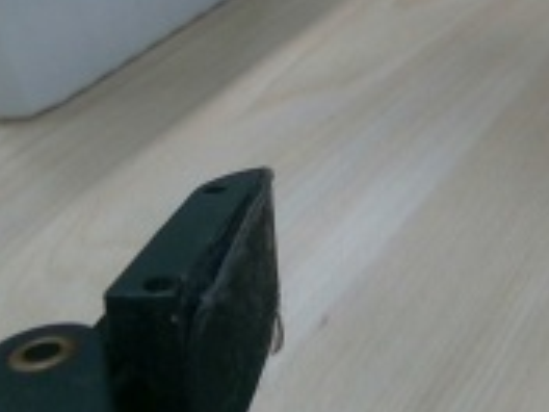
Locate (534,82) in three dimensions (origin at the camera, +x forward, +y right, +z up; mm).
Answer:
(252, 102, 49)

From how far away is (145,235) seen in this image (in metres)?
0.217

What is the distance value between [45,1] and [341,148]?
0.100m

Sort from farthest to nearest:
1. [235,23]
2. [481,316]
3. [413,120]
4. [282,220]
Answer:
[235,23] > [413,120] > [282,220] > [481,316]

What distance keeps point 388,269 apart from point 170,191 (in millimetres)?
74

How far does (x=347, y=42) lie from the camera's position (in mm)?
266

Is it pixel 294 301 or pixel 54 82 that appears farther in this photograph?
pixel 54 82

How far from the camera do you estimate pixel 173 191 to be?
22.6 centimetres

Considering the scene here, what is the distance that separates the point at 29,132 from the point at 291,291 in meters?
0.105

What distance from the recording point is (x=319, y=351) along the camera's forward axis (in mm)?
193

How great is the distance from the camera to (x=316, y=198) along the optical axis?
8.80 inches

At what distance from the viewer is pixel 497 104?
246 millimetres

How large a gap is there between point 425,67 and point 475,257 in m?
0.087

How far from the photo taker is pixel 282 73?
25.6 cm

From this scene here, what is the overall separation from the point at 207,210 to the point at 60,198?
0.488ft

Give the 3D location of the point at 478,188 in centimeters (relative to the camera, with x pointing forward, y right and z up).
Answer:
(22.4, 7.0, 0.6)

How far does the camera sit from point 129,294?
7.1 cm

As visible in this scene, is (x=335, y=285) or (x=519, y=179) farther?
(x=519, y=179)

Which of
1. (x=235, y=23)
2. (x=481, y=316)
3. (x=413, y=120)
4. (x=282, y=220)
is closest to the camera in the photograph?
(x=481, y=316)

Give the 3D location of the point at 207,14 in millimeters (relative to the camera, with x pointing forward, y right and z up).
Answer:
(276, -26, 76)

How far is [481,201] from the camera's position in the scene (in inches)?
8.69

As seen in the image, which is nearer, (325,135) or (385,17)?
(325,135)

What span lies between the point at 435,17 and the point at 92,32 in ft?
0.438
